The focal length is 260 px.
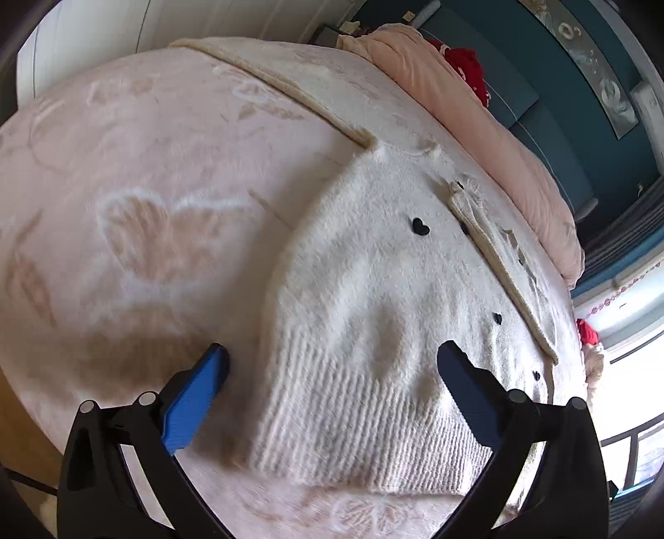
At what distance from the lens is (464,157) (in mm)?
659

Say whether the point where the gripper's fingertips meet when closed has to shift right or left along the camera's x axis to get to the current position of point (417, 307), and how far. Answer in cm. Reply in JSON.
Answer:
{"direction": "right", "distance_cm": 6.4}

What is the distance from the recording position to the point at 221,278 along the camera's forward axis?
0.135m

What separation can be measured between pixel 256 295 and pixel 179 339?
0.168 feet

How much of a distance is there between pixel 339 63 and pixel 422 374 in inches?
25.62

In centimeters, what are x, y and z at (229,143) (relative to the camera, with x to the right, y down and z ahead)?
(-8.3, -10.5, 18.0)

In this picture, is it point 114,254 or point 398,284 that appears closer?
point 114,254

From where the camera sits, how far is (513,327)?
28.0 centimetres

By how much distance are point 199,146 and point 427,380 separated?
0.236 metres

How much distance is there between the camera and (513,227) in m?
0.631

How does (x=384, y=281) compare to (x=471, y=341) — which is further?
(x=471, y=341)

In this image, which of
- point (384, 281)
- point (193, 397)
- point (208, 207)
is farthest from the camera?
point (384, 281)

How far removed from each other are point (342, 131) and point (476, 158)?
762 mm

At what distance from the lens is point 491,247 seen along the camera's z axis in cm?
31.5

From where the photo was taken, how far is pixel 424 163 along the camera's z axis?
0.367 metres

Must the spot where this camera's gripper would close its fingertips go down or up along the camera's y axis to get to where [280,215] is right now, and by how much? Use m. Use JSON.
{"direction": "up", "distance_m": 0.074}

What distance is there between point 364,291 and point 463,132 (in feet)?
2.904

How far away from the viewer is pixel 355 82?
1.422 ft

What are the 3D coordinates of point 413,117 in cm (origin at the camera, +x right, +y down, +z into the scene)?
(20.8, -38.5, 53.6)

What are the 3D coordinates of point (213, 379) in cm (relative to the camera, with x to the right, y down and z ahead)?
(-5.0, 4.6, 9.5)

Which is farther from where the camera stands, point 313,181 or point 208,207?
point 313,181

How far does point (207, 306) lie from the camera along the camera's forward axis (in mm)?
124

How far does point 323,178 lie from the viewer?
223 mm

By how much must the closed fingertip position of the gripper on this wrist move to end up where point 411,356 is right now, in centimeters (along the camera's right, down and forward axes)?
(5.1, 1.9, 2.1)

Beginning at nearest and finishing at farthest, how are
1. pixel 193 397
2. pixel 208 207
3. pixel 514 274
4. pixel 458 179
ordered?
pixel 193 397, pixel 208 207, pixel 514 274, pixel 458 179

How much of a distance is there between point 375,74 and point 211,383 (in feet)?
2.723

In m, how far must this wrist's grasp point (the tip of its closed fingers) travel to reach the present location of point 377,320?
0.039
